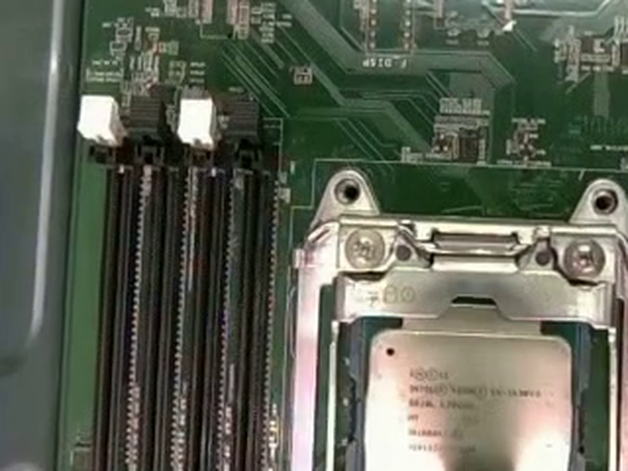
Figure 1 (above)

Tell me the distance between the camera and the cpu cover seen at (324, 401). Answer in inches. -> 6.7 inches
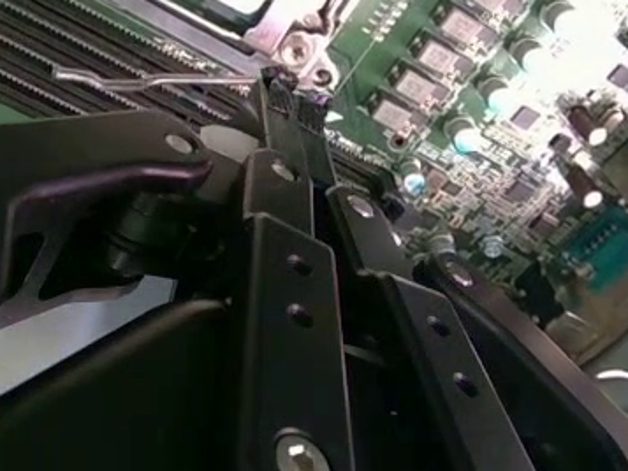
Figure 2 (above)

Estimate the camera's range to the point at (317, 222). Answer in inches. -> 5.0 inches
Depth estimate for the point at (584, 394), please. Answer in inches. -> 4.3 inches
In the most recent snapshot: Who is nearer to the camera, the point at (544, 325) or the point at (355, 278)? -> the point at (355, 278)
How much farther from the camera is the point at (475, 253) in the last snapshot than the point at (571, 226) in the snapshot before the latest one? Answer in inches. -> 3.3 inches
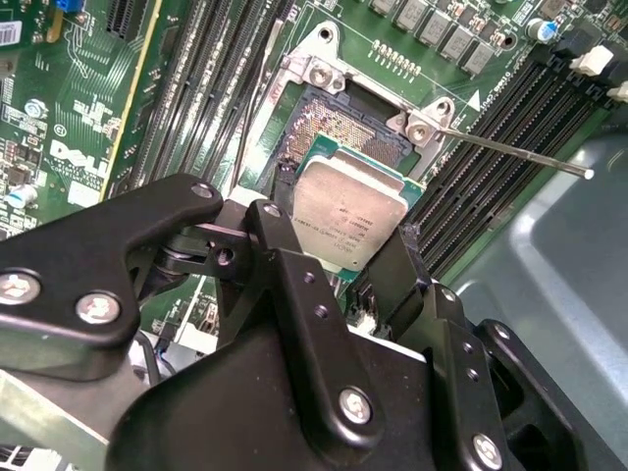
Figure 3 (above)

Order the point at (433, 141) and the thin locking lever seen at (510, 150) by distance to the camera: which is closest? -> the thin locking lever seen at (510, 150)
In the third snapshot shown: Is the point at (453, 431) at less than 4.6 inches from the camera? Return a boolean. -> true
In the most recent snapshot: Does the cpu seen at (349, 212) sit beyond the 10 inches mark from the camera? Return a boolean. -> false
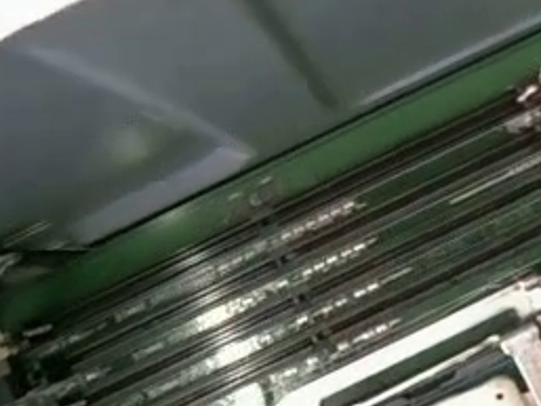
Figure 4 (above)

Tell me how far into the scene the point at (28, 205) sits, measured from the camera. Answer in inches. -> 6.6 inches
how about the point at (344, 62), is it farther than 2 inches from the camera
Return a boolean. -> true
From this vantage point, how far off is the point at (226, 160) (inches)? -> 8.0 inches
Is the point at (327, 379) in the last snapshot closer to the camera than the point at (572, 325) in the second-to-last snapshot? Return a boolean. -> false
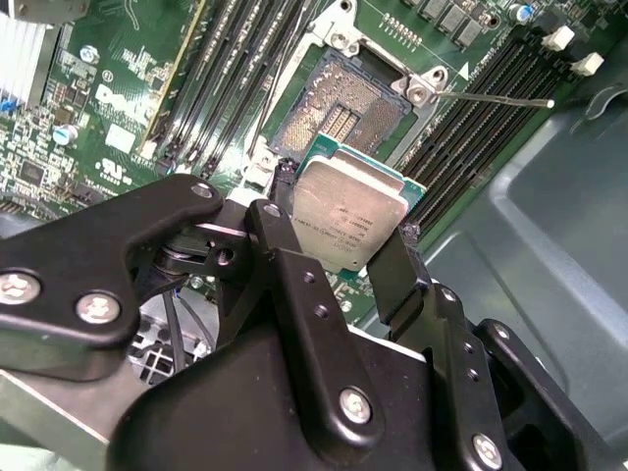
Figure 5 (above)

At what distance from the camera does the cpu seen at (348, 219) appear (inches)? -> 5.8 inches
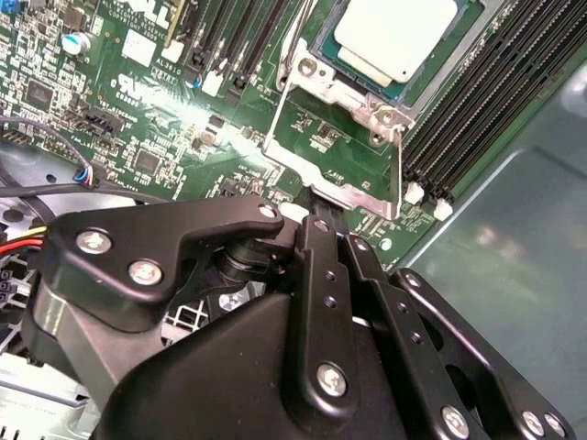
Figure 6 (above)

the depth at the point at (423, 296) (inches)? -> 4.5 inches
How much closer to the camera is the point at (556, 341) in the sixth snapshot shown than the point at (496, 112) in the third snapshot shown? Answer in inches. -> 1.0 inches
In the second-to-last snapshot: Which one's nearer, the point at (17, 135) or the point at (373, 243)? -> the point at (373, 243)
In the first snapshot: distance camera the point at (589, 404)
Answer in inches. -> 6.3 inches
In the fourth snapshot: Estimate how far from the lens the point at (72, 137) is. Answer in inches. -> 5.4 inches
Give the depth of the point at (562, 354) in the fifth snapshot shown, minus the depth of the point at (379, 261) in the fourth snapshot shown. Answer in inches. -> -2.4 inches
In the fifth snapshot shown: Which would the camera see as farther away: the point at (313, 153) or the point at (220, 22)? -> the point at (220, 22)
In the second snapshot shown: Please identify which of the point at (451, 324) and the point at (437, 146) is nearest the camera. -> the point at (451, 324)
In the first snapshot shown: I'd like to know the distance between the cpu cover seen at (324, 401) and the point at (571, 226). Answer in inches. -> 2.6 inches
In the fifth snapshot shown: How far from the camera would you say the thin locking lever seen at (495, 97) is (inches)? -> 5.9 inches
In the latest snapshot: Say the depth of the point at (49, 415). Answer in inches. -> 7.0 inches
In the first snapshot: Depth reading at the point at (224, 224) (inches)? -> 6.8 inches
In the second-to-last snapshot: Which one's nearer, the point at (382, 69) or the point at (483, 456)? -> the point at (483, 456)
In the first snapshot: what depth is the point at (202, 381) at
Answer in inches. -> 6.9 inches
